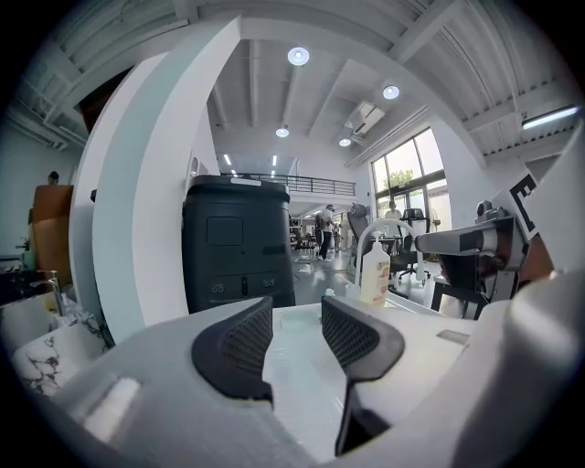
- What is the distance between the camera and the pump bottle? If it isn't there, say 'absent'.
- 0.45 m.
